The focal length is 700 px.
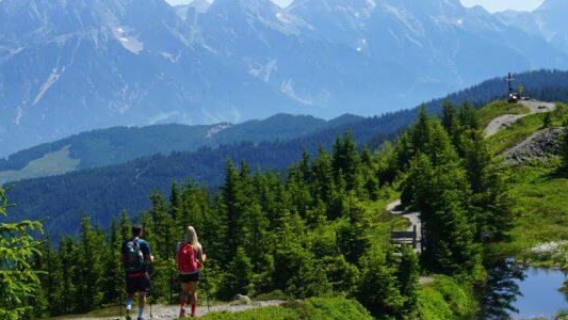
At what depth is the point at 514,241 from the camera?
68439 mm

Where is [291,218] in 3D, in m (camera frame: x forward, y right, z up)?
(65.61, 0.86, -5.51)

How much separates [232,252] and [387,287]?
138 feet

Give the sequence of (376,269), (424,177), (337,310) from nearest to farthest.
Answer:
(337,310)
(376,269)
(424,177)

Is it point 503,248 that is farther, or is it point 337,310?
point 503,248

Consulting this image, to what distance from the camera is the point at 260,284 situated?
46.6m

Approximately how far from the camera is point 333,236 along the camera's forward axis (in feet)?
140

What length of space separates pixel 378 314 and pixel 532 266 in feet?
105

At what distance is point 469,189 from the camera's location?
65334 millimetres

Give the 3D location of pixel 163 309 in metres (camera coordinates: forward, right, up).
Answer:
(29.82, -4.90, -6.28)

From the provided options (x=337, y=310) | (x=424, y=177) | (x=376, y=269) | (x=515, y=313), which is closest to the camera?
(x=337, y=310)

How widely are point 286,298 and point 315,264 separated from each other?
4743 millimetres

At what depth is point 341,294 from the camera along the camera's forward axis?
1360 inches

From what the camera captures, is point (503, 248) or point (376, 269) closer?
point (376, 269)

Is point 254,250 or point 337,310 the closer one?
point 337,310

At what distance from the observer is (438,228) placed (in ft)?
180

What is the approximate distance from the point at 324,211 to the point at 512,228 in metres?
20.5

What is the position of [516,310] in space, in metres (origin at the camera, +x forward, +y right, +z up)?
(48.79, 16.94, -11.04)

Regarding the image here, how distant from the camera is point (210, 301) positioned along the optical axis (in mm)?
33501

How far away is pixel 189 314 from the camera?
28.2 meters

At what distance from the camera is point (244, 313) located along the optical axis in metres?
25.1

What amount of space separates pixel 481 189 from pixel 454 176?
29.5ft

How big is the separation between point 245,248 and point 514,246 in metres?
26.3
